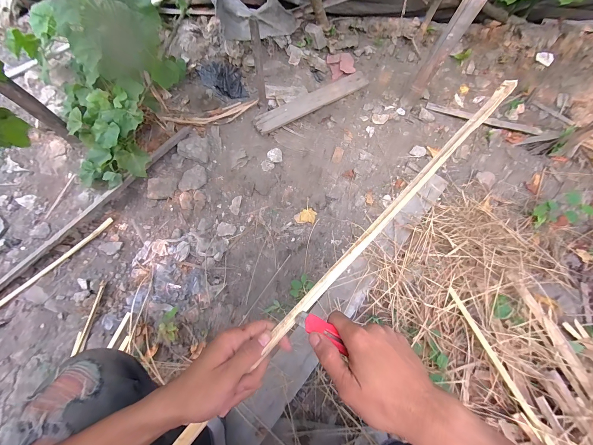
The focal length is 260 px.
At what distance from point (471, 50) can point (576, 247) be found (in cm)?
96.8

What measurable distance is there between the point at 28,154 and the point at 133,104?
64.1 centimetres

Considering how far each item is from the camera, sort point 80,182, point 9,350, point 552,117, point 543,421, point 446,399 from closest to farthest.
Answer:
point 446,399 < point 543,421 < point 9,350 < point 80,182 < point 552,117

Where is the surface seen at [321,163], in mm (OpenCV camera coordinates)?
(104, -241, 1052)

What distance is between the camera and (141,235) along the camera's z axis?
36.70 inches

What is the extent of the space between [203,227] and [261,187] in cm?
27.2

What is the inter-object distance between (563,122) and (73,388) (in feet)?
5.67

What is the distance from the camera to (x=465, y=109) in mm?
1149

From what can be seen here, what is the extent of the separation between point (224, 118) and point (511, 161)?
1240mm

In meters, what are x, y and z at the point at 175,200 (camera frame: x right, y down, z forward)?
(-0.474, -0.085, 0.998)

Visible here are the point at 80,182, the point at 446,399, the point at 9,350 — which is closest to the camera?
the point at 446,399

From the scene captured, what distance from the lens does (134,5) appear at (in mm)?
723

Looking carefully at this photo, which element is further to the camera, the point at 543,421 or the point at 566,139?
the point at 566,139

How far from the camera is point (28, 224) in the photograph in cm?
93.1

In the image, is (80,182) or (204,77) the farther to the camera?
(204,77)

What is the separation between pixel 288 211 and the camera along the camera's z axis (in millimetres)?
1004

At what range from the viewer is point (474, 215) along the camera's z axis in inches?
37.15

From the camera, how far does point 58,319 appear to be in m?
0.78

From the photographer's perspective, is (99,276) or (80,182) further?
(80,182)

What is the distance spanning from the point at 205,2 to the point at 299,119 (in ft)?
2.32

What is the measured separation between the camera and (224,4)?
3.494 feet

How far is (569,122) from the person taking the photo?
107.2cm

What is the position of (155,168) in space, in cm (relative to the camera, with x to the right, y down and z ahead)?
(-55.7, -21.2, 100.4)
